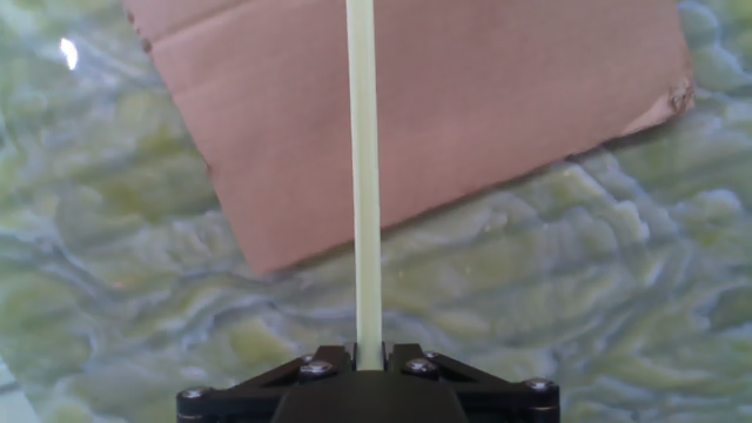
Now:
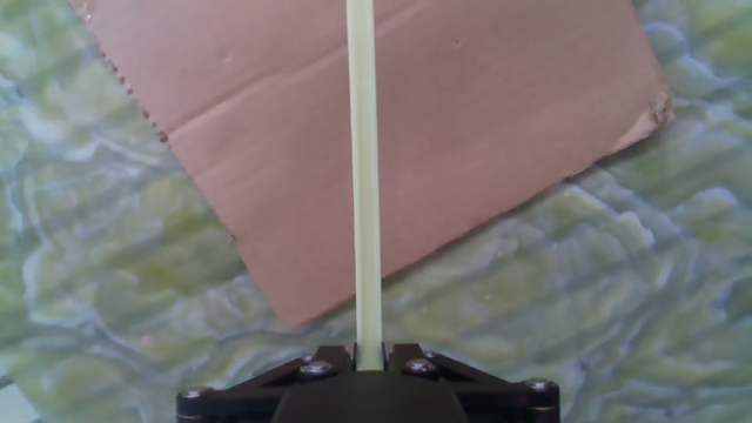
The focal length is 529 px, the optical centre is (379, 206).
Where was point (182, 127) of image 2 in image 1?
[169, 38]
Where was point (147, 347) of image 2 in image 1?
[105, 272]
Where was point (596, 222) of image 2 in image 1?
[592, 208]
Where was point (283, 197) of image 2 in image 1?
[268, 133]
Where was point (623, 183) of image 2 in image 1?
[627, 171]
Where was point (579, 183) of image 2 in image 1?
[582, 164]
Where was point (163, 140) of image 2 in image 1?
[147, 50]
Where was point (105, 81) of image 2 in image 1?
out of view
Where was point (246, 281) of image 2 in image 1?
[217, 218]
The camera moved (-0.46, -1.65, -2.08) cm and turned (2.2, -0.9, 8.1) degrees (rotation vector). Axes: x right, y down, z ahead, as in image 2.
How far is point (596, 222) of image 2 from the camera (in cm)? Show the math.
In image 1: (592, 208)
Lens distortion: small
Without the rotation = (592, 208) rotated by (-2.2, 0.9, -8.1) degrees = (601, 198)
Shift in y = 198 - 222 = -24 px
Pixels from centre = 198 - 206 = -8 px
Depth = (focal length * move down - pixels from centre * move ahead) / shift = (529 * (-1.65) - (-8) * (-2.08)) / (-24) = (-872.85 - 16.64) / (-24) = -889.49 / (-24) = 37.1 cm
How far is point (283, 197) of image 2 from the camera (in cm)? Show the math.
In image 1: (268, 133)
Lens distortion: small
Without the rotation = (268, 133) rotated by (-2.2, 0.9, -8.1) degrees = (269, 169)
Shift in y = 169 - 197 = -28 px
Pixels from centre = 169 - 206 = -37 px
Depth = (focal length * move down - pixels from centre * move ahead) / shift = (529 * (-1.65) - (-37) * (-2.08)) / (-28) = (-872.85 - 76.96) / (-28) = -949.81 / (-28) = 33.9 cm
